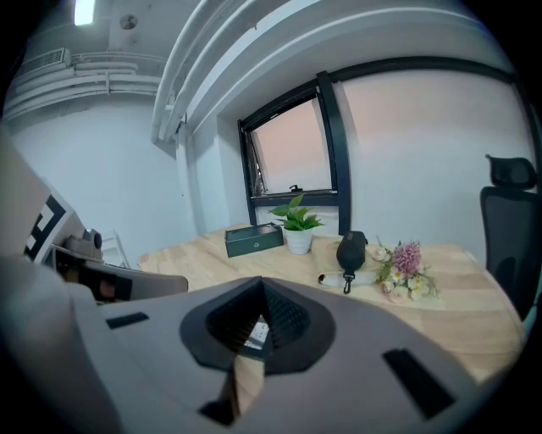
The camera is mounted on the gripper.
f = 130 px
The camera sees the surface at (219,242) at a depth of 68.1 centimetres.
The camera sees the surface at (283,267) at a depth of 38.4 centimetres.
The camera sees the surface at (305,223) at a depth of 43.6 centimetres.
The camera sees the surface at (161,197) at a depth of 144.8 centimetres.
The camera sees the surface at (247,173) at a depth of 125.8 centimetres.
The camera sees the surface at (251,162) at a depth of 125.1 centimetres.
